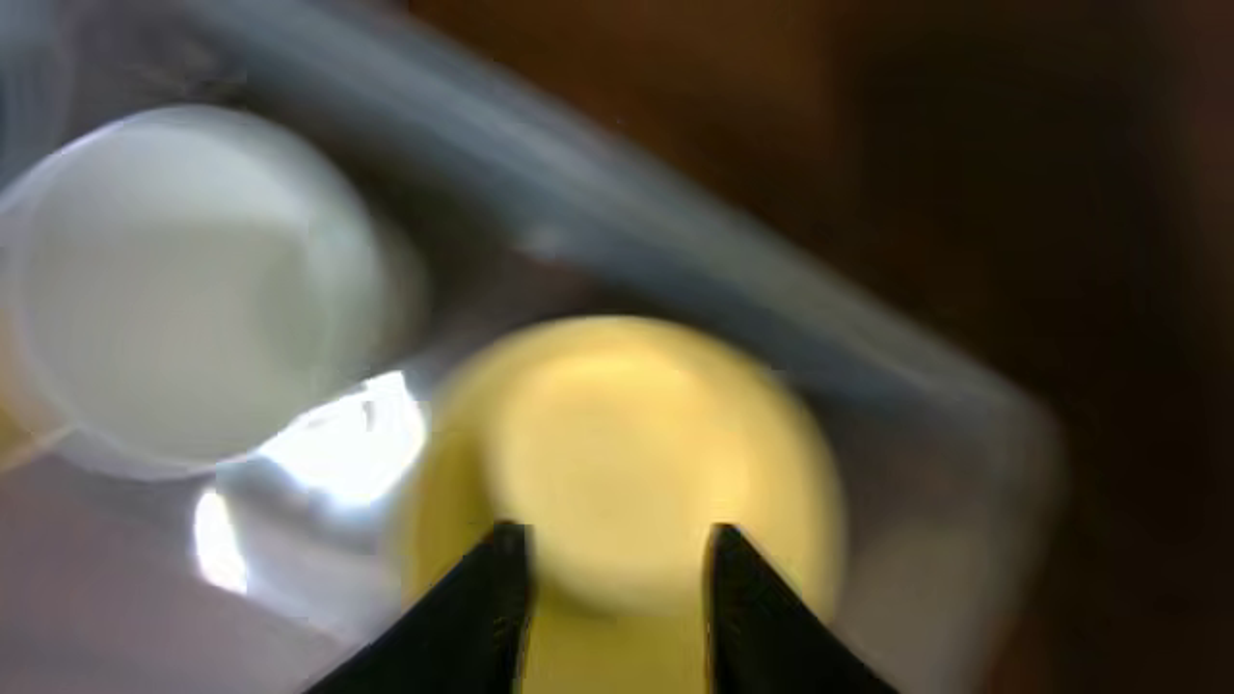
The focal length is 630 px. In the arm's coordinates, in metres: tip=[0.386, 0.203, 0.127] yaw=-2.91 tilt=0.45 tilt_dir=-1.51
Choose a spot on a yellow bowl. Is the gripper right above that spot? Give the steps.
Yellow bowl: at (637, 463)
Where the gripper would land: (583, 451)
Error right in the picture ~ 0.018 m
Error up in the picture ~ -0.004 m
Picture right, in the arm's axes = (cos(yaw), sin(yaw)) = (cos(-2.91), sin(-2.91)) = (-0.973, -0.230)
Picture up, in the arm's axes = (-sin(yaw), cos(yaw)) = (0.230, -0.973)
Move = error right * picture right + error up * picture up = 0.018 * (-0.973, -0.230) + (-0.004) * (0.230, -0.973) = (-0.018, 0.000) m
Target = tip + move = (0.386, 0.203) + (-0.018, 0.000) = (0.368, 0.203) m
Length of the move = sqrt((-0.018)**2 + 0.000**2) = 0.018 m
Lined up (within 0.02 m)? 0.018 < 0.02, so yes
